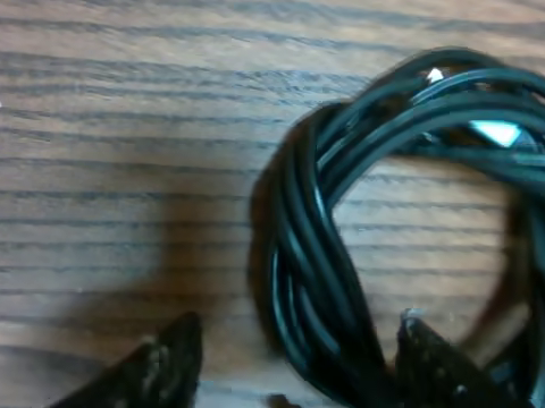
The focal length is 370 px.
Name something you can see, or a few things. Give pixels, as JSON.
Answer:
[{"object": "cables", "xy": [316, 261]}]

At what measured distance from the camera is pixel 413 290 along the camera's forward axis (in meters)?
0.113

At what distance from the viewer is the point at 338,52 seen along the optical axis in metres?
0.111

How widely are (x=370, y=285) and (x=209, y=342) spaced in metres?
0.050

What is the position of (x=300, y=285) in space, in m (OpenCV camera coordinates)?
(0.007, 0.021, 0.095)

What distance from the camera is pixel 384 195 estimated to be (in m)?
0.112

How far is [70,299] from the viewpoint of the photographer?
0.332 ft

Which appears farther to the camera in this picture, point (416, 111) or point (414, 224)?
point (414, 224)

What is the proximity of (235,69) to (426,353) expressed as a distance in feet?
0.288

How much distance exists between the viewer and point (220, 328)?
10.6cm

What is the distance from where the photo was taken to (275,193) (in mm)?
98

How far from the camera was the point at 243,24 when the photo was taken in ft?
0.352

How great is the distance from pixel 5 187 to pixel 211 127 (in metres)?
0.054

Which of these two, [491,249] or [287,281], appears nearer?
[287,281]

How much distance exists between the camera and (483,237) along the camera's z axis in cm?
11.6

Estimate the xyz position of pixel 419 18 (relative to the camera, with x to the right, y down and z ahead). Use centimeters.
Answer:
(4.7, -6.0, 11.4)

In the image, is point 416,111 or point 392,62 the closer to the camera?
point 416,111

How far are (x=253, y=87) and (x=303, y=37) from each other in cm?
2.2
